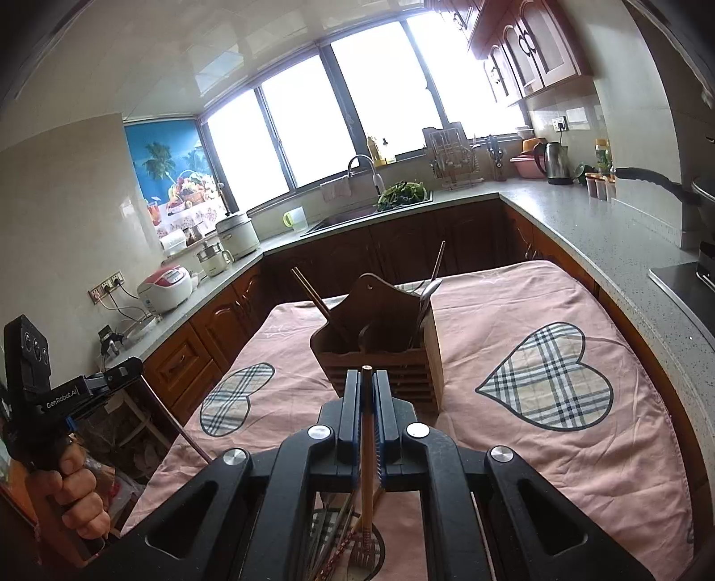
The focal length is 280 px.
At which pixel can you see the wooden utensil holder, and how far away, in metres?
(380,349), 0.337 metres

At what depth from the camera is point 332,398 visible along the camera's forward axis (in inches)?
17.21

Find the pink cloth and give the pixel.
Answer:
(517, 444)

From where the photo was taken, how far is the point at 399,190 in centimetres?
153.4

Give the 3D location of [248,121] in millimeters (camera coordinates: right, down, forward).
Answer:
(-1037, -1674, 1914)

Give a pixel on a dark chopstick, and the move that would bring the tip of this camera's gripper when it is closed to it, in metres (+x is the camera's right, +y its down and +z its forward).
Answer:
(313, 295), offset (-0.071, -0.052, 0.254)

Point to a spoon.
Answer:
(429, 291)

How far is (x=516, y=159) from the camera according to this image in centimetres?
131.7

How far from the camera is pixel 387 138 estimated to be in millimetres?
1808

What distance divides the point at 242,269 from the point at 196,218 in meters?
0.988

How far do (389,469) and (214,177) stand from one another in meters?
2.830

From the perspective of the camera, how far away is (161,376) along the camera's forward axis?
91.0 cm

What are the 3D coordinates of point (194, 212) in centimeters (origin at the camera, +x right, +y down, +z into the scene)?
(-143.0, -79.1, 191.1)

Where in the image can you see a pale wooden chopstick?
[368, 447]

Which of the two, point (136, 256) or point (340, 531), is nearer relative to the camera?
point (340, 531)

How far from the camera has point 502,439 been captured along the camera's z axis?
0.271 meters

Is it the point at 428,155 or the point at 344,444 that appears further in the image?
the point at 428,155

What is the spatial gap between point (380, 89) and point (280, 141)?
0.947 meters

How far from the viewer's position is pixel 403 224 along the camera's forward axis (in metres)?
1.392

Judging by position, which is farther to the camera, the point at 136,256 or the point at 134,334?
the point at 136,256

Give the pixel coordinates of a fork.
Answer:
(362,552)

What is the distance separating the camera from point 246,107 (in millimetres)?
1841

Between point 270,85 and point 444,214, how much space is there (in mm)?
1946
